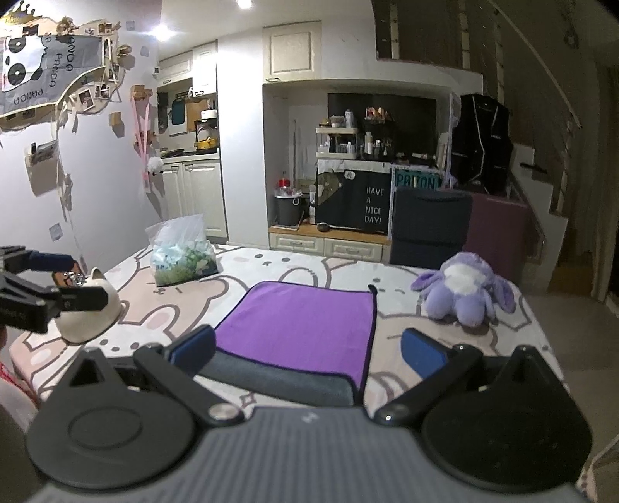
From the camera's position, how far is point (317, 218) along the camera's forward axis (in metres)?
2.457

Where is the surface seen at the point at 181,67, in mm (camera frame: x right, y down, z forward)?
(-1243, -1887, 2110)

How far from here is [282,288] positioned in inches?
26.38

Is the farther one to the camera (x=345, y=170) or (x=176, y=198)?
(x=176, y=198)

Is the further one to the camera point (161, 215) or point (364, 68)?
point (364, 68)

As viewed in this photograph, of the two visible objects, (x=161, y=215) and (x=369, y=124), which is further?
(x=369, y=124)

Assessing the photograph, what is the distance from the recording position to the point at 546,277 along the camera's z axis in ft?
6.272

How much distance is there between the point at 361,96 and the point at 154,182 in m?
1.852

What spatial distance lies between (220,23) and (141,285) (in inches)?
86.41

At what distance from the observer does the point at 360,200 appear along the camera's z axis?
2.262 m

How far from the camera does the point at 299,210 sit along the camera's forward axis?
2.507 meters

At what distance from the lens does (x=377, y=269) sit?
0.755 meters

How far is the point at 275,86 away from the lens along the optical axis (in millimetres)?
2035

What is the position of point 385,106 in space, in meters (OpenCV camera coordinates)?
(0.655, -1.341, 2.160)

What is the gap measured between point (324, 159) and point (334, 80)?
655 millimetres

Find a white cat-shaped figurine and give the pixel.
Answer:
[91,316]

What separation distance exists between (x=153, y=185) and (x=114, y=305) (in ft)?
2.990

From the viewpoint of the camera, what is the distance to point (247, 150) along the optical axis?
2247mm
